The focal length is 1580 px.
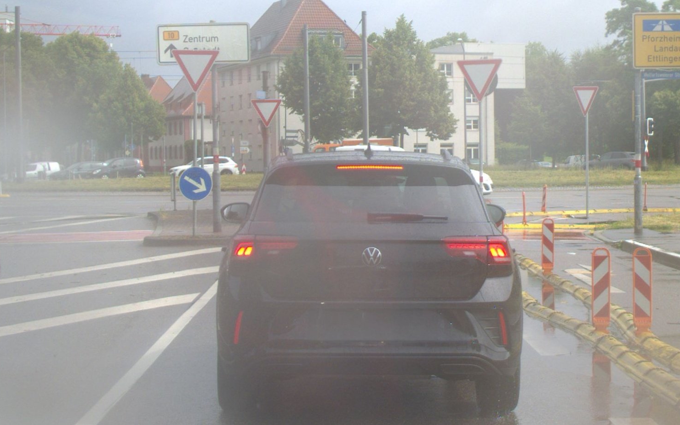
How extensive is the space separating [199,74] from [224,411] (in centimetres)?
1908

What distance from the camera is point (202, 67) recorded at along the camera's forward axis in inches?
1070

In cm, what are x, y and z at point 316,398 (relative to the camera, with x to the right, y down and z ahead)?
(-13, 100, 856)

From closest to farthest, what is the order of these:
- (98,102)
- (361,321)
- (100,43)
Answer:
(361,321), (98,102), (100,43)

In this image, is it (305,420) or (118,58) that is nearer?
(305,420)

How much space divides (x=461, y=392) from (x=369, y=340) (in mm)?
574

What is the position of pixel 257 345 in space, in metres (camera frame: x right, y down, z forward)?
(-0.44, 0.71, 8.53)

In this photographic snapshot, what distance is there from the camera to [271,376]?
28.2 feet

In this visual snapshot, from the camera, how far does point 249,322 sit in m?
8.59

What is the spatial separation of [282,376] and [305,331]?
0.93 feet

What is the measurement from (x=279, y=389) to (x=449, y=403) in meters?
0.92

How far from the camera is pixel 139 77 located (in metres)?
27.1

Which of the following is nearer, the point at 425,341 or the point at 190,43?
the point at 425,341

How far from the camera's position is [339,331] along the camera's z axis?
8.47 meters

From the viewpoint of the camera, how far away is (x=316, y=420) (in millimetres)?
8611

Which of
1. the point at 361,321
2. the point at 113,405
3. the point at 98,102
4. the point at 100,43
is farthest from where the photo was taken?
the point at 100,43

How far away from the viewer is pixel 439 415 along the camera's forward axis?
8549 mm

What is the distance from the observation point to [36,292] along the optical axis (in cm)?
1846

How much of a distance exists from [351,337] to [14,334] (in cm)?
612

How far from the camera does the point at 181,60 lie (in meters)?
31.2

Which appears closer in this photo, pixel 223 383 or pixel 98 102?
pixel 223 383

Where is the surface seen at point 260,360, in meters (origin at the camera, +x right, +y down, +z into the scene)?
(-0.43, 0.80, 8.56)

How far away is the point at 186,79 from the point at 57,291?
9.48 m
